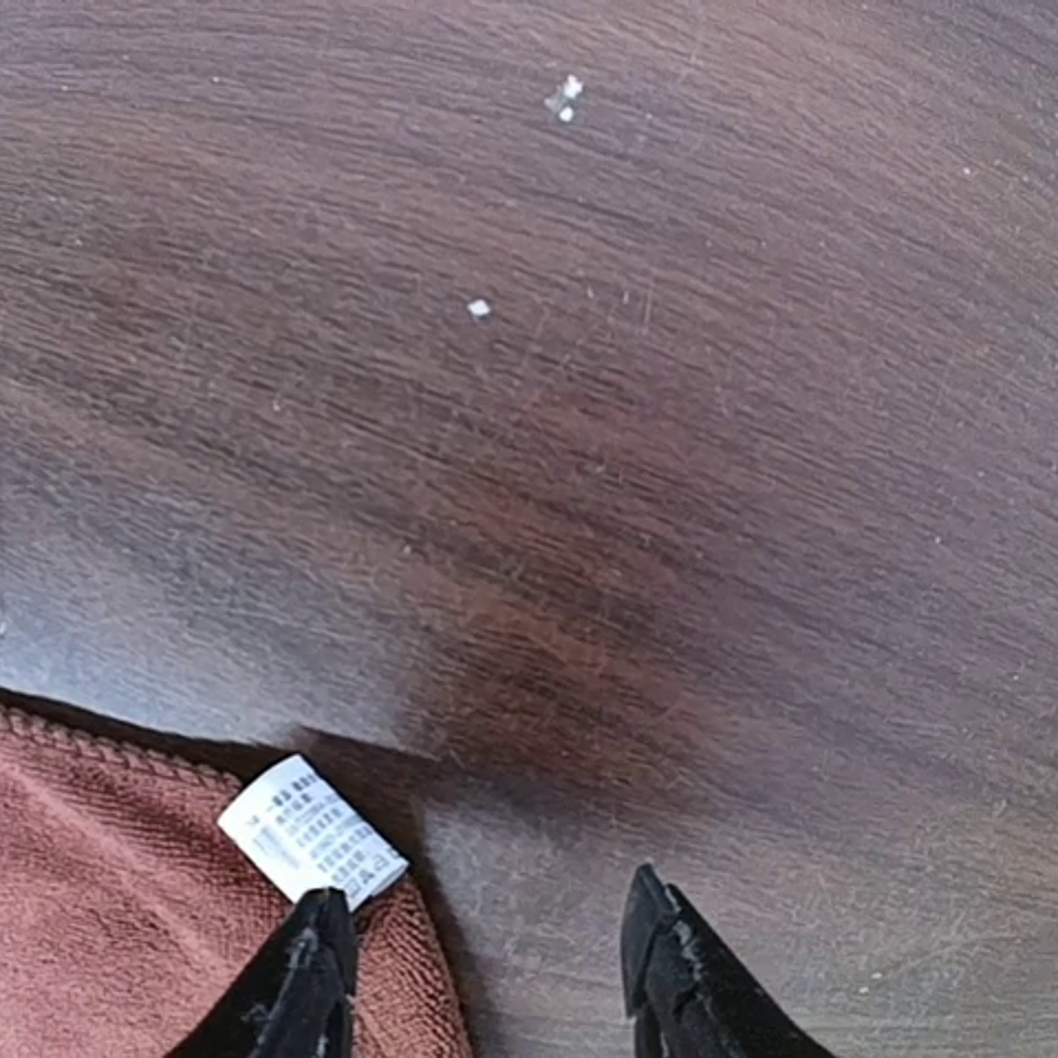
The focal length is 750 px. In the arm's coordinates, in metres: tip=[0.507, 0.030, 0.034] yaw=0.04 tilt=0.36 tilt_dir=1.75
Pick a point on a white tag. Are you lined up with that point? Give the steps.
White tag: pixel (287, 821)
Where the gripper would land: (495, 862)
Gap right in the picture ≈ -0.031 m
Gap up in the picture ≈ 0.010 m
Picture right, in the arm's axes = (cos(yaw), sin(yaw)) = (cos(0.04), sin(0.04)) = (0.999, 0.040)
Picture up, in the arm's axes = (-sin(yaw), cos(yaw)) = (-0.040, 0.999)
Move = gap right × picture right + gap up × picture up = -0.031 × (0.999, 0.040) + 0.010 × (-0.040, 0.999) = (-0.031, 0.009) m
Target = tip + move = (0.507, 0.030) + (-0.031, 0.009) = (0.476, 0.039) m
Distance to move = √((-0.031)² + 0.009²) = 0.032 m
Lined up (within 0.02 m)? 0.032 ≥ 0.02, so no
